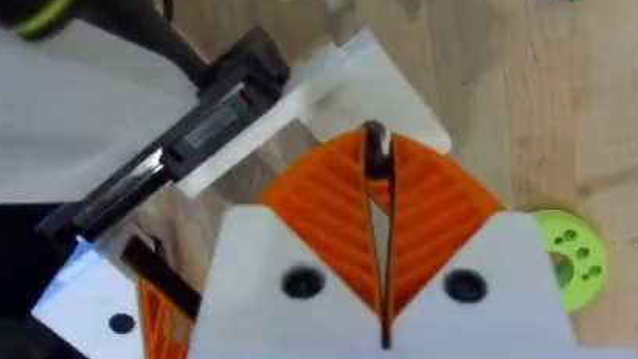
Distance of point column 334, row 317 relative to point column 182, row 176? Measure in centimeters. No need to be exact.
~9 cm
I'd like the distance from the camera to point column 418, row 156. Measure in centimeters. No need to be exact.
~18 cm
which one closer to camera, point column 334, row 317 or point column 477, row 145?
point column 334, row 317
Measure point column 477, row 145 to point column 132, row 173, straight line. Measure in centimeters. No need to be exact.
~26 cm
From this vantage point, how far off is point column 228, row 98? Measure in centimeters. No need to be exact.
~19 cm
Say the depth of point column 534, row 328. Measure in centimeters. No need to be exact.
~13 cm
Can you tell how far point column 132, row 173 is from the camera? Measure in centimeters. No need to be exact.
~20 cm
